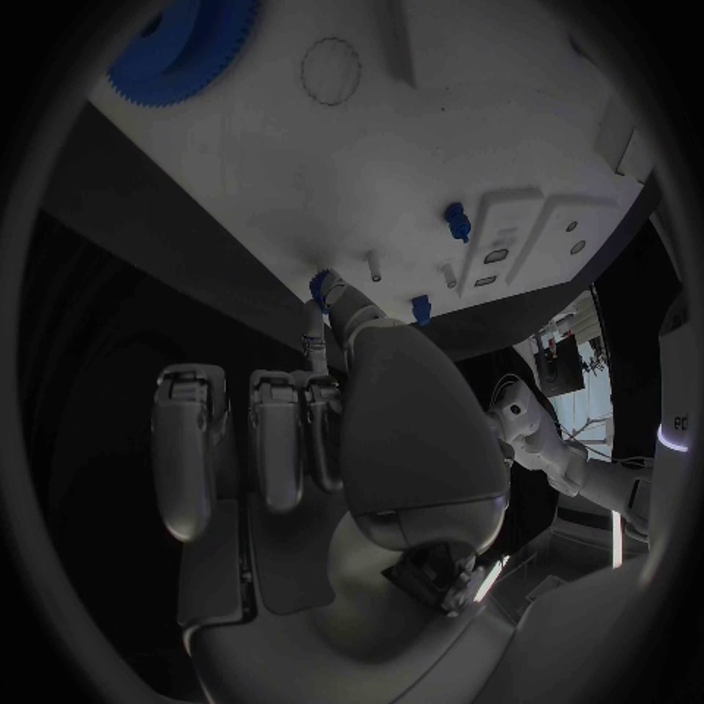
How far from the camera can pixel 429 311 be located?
0.21 metres

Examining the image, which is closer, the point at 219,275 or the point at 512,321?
the point at 219,275

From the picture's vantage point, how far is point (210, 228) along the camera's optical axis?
9.9cm

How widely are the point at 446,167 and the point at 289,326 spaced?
0.21 meters

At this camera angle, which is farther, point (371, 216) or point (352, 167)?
point (371, 216)

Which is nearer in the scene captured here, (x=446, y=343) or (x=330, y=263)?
(x=330, y=263)

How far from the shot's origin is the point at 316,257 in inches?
5.47

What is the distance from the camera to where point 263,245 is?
0.12 meters

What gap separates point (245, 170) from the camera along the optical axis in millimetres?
74

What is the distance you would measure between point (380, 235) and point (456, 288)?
123mm

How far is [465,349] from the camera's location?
46.7 cm

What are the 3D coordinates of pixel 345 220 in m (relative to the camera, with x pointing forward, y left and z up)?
(0.114, 0.001, 0.066)

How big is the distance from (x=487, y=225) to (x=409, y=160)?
0.247ft

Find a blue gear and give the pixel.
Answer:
[182,44]

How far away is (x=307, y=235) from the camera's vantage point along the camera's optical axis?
0.394 feet

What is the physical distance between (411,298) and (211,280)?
0.659 feet

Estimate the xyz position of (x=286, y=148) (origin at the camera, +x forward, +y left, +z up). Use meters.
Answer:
(0.071, 0.028, 0.076)

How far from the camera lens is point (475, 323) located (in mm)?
309
